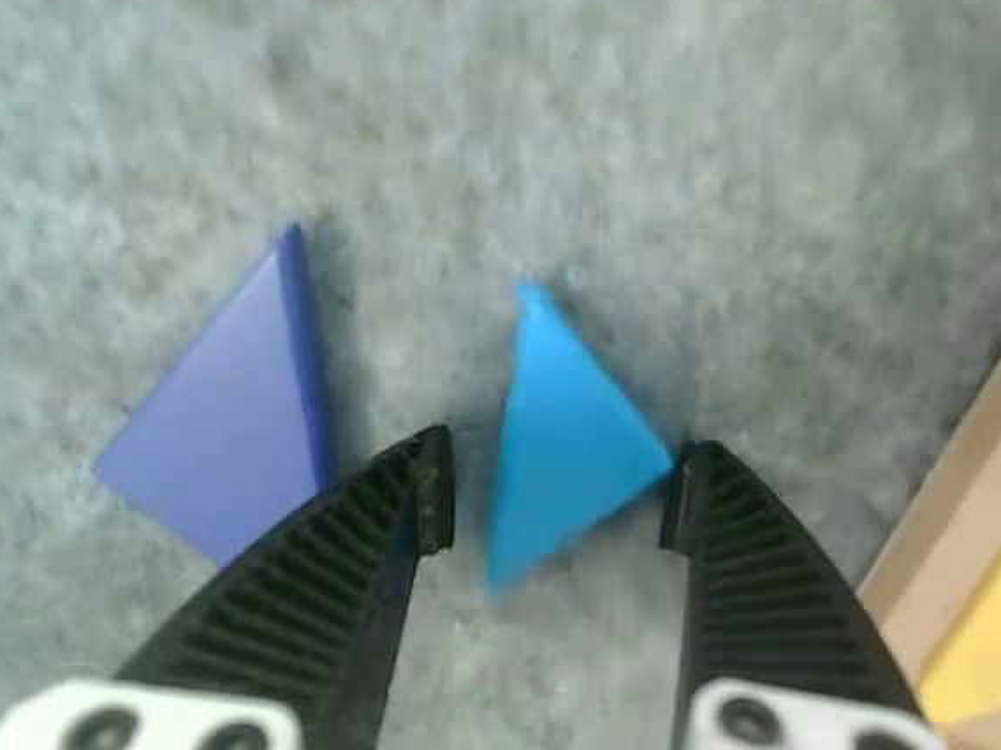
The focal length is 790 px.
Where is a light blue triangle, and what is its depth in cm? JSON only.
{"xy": [572, 435], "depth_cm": 12.3}
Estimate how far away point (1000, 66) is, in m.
0.115
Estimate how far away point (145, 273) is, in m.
0.132
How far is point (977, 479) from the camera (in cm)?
11.8
